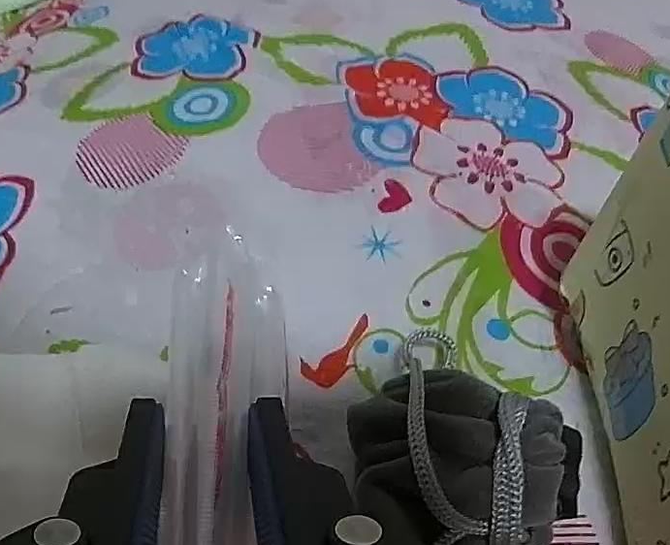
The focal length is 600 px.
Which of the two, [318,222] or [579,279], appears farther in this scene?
[318,222]

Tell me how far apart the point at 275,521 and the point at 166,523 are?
0.044 metres

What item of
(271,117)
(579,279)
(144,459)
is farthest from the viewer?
(271,117)

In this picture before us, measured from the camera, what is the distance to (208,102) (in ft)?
0.930

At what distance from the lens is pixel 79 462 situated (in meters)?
0.129

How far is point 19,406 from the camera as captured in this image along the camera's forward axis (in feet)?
0.428

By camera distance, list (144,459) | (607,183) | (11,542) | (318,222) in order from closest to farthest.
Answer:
(11,542), (144,459), (318,222), (607,183)

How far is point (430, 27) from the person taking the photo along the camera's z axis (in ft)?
1.117

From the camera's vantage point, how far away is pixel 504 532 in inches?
5.07

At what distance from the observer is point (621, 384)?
0.154 m

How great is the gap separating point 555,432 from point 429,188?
13.1cm

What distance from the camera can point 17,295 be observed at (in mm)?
202

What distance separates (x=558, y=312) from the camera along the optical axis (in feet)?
0.672

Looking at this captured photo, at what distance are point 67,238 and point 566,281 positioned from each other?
187 millimetres

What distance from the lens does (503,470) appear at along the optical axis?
132 millimetres

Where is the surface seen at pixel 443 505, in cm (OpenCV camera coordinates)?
(2.7, 5.2, 12.8)

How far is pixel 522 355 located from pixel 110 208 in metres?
0.170

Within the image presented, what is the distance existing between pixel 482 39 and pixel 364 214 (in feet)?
0.564

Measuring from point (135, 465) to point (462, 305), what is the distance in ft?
0.460

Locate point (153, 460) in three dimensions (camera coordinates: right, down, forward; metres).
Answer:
(-0.030, 0.032, 0.095)

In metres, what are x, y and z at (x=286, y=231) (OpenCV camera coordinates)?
(-0.018, -0.016, 0.227)

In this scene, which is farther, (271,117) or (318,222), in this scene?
(271,117)

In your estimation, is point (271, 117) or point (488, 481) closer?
point (488, 481)
